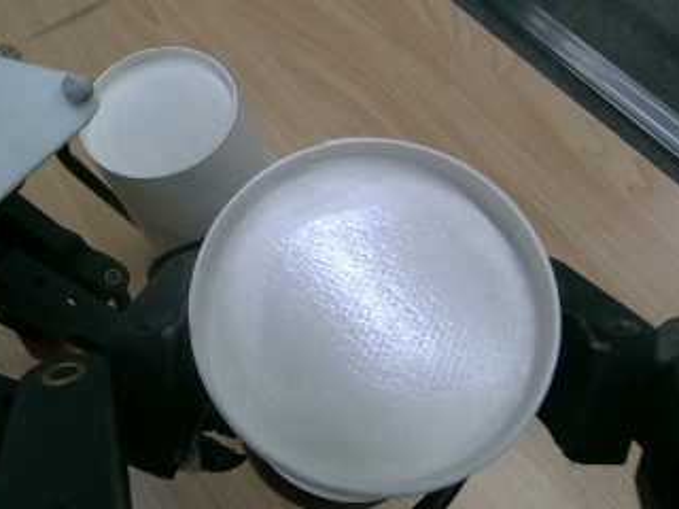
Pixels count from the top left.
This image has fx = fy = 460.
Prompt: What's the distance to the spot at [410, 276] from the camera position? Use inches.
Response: ~3.0 inches

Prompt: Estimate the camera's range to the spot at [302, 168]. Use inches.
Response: ~3.2 inches

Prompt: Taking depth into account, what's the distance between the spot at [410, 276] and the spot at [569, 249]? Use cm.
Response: ~25.6 centimetres

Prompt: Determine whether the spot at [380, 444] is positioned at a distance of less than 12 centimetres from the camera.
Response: Yes

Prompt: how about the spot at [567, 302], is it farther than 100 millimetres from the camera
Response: No

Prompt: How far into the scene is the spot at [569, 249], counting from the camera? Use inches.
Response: ~11.6 inches

